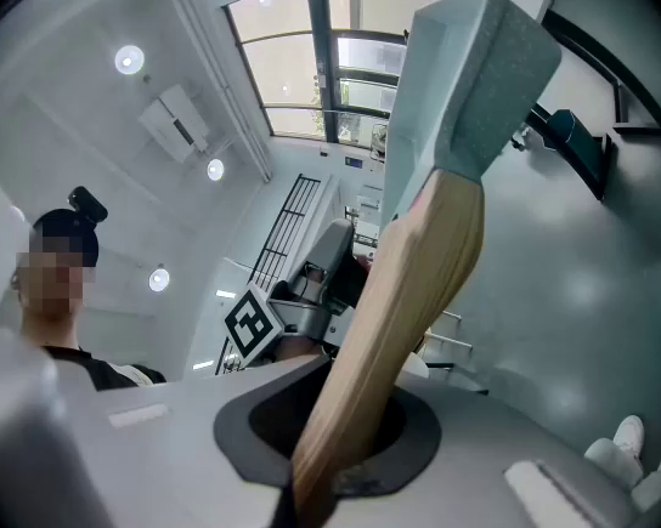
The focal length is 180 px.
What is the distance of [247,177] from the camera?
5346mm

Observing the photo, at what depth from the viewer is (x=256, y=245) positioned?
487.4 centimetres

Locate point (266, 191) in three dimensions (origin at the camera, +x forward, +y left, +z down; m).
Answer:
(5.286, 1.965, -2.249)

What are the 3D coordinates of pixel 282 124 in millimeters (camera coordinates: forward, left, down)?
(4066, 1264, -3660)

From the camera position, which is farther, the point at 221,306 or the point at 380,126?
the point at 221,306

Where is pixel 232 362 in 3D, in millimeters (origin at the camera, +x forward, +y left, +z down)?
(5683, 3536, 3532)

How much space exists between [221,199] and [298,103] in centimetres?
356.2

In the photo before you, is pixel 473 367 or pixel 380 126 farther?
pixel 380 126

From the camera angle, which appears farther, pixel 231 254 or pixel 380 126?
pixel 231 254

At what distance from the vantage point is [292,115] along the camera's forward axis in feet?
12.248

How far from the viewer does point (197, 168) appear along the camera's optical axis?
12.763 ft

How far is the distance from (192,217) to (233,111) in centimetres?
299.0

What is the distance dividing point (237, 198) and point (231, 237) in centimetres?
126.9

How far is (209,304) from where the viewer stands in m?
5.606

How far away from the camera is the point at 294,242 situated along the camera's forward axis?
4.586 m

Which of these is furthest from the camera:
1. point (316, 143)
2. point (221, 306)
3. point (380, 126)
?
point (221, 306)

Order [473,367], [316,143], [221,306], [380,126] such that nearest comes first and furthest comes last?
[473,367] → [380,126] → [316,143] → [221,306]

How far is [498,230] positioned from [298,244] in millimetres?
4079

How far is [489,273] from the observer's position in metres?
1.071

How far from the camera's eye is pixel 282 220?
4.950 metres

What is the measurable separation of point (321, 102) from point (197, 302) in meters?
6.617

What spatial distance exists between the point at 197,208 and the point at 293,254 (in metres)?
3.114

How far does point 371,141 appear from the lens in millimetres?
3759
